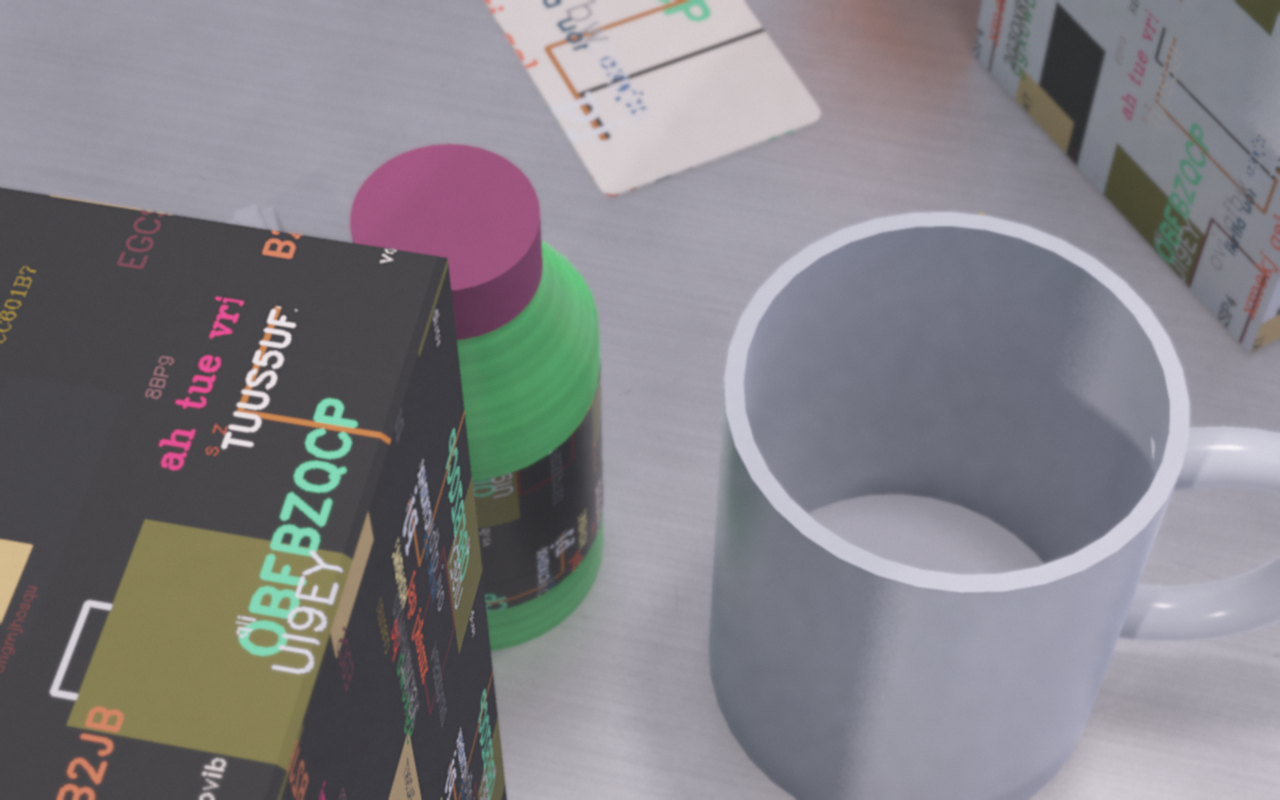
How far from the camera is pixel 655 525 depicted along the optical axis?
434 millimetres

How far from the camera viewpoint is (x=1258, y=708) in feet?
1.350

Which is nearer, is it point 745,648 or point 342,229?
point 745,648

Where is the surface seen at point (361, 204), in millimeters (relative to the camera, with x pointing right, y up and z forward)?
(-44, 31, 351)

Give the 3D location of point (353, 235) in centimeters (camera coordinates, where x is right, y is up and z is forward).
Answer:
(-4.5, 2.6, 34.7)

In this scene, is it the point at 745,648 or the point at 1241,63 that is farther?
the point at 1241,63

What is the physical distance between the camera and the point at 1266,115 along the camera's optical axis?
1.369 feet

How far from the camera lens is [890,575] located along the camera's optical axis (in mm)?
328

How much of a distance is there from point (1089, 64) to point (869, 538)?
11.5 cm

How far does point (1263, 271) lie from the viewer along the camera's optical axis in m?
0.440

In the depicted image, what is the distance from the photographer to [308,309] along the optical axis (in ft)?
0.669

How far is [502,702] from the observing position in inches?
16.21

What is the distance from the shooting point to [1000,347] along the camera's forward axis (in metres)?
0.388

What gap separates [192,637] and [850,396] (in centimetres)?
23.2

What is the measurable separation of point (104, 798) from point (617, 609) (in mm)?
250

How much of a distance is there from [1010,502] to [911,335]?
0.049 m

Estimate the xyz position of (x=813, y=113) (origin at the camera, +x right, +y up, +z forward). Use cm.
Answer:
(3.9, 6.4, 49.4)

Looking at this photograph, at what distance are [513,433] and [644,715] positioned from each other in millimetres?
75

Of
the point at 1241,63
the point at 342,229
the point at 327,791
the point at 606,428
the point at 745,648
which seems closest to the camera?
the point at 327,791

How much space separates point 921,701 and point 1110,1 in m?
0.165

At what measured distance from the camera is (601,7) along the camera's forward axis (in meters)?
0.513

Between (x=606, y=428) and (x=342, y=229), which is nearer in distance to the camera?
(x=606, y=428)

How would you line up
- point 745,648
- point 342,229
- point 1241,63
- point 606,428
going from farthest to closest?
point 342,229
point 606,428
point 1241,63
point 745,648
